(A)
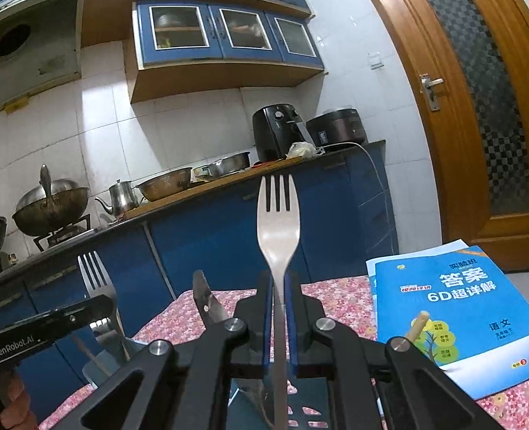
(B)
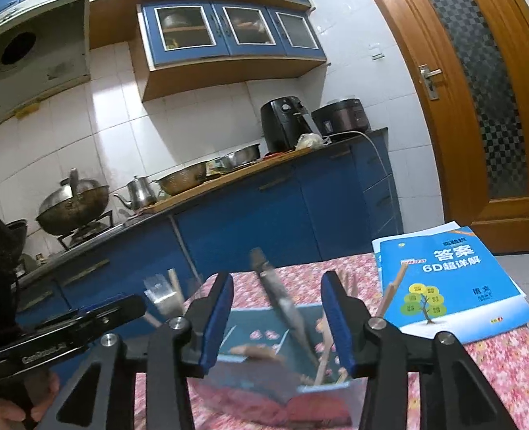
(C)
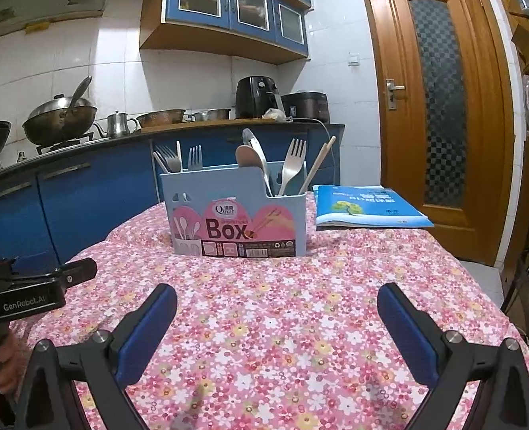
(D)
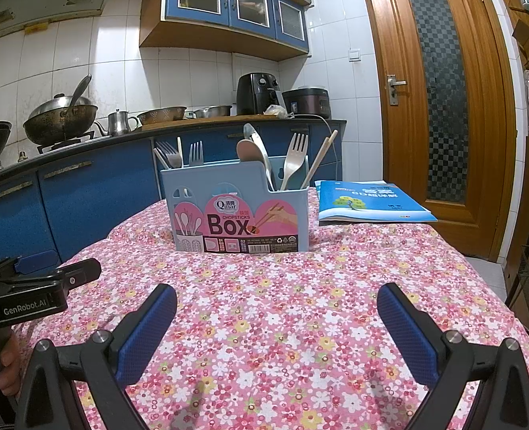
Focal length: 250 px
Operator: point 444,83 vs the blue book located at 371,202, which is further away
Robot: point 444,83
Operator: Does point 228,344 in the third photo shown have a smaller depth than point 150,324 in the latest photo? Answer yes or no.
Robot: No.
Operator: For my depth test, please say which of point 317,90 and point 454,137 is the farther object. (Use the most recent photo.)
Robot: point 317,90
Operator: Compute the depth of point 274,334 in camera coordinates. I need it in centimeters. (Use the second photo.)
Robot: 21.4
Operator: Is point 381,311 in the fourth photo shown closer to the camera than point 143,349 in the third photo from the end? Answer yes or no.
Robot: No.
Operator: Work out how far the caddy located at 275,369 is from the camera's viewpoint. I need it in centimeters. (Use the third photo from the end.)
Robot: 14.0
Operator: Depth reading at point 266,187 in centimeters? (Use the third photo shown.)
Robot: 28.1
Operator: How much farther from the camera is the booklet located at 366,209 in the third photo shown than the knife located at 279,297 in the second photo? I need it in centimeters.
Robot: 21.1
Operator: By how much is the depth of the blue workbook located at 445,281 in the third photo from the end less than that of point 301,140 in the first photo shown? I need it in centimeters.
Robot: 78.8
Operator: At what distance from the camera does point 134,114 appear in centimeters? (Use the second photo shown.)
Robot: 99.8
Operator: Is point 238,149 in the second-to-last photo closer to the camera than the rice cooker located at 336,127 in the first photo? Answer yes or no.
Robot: Yes.
